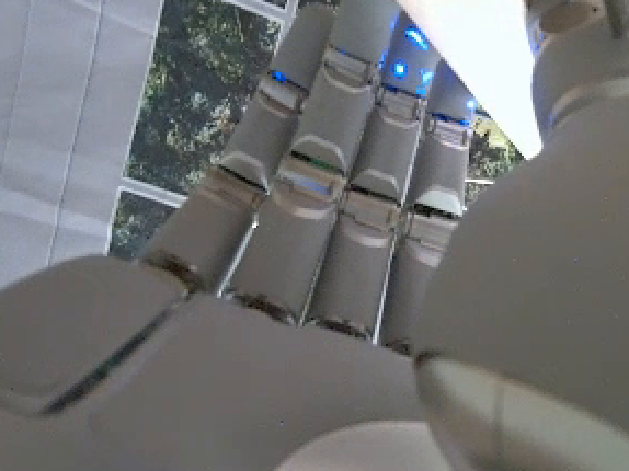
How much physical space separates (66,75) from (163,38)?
0.10m

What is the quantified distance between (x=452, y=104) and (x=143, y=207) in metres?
0.47

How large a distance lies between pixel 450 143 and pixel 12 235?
21.45 inches

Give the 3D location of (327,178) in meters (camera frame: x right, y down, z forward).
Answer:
(0.004, -0.013, 0.116)

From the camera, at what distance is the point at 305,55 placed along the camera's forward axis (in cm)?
12.6

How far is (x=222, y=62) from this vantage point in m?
0.51

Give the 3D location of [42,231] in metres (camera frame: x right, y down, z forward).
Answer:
(-0.269, -0.006, 0.555)

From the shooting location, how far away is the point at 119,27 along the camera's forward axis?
50.2 centimetres

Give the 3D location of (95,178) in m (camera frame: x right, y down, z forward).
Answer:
(-0.215, -0.055, 0.540)

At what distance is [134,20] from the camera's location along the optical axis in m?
0.50

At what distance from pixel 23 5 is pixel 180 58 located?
0.452 ft

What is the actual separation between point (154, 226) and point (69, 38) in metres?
0.18

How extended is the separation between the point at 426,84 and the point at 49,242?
0.53 metres

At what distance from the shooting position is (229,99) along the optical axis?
51.7 centimetres

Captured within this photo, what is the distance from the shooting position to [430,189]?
0.12 metres

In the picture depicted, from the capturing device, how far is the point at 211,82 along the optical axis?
20.22 inches

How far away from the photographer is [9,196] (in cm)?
54.6

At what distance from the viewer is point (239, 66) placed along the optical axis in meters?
0.51
